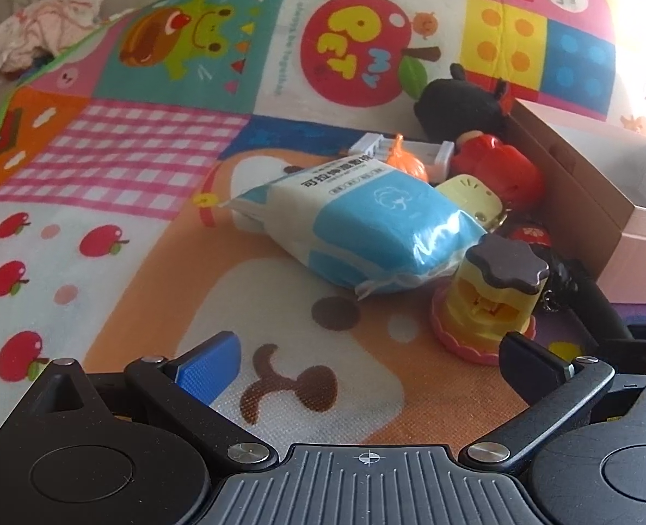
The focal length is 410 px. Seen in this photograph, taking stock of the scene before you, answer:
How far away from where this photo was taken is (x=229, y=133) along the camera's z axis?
0.349 metres

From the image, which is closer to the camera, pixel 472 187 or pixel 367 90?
pixel 472 187

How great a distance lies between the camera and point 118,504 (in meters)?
0.048

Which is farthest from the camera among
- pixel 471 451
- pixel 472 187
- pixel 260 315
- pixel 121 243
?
pixel 472 187

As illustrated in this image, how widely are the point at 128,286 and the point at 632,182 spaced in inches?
18.25

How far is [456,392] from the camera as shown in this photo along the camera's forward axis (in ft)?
0.528

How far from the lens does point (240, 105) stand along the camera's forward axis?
1.264ft

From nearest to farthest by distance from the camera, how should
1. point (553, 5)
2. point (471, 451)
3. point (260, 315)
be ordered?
point (471, 451)
point (260, 315)
point (553, 5)

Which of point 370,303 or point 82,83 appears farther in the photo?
point 82,83

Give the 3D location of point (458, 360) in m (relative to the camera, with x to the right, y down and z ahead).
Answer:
(0.061, 0.045, 0.174)

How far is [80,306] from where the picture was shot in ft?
0.580

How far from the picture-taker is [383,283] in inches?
6.94

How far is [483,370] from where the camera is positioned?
0.170 meters

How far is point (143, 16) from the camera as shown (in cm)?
39.4

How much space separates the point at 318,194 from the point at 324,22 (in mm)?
284

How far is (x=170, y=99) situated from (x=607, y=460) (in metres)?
0.442

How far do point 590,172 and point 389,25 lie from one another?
0.273 meters

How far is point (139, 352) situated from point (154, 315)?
0.073 ft

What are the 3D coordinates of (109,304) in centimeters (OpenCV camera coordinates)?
(-10.6, 2.2, 18.0)

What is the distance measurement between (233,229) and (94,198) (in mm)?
111

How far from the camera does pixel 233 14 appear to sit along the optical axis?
0.377m

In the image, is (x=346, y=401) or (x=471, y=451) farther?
(x=346, y=401)

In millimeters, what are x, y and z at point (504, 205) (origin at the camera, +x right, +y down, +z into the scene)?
(117, -37, 245)
